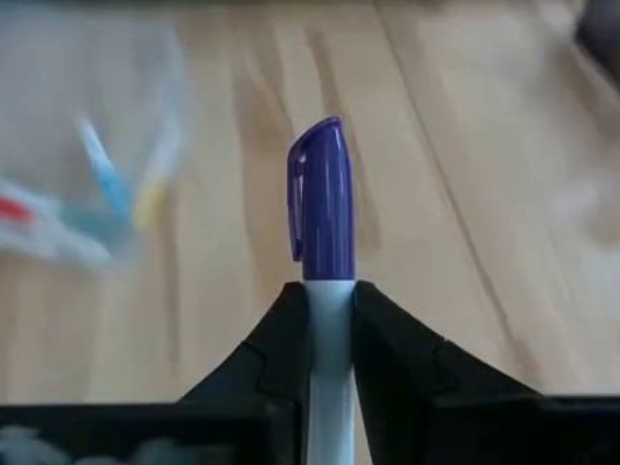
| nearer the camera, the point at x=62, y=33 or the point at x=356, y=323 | the point at x=356, y=323 |
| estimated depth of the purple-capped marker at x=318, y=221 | 10.2 centimetres |
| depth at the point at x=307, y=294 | 9.9 centimetres |
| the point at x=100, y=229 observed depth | 27.0 centimetres |
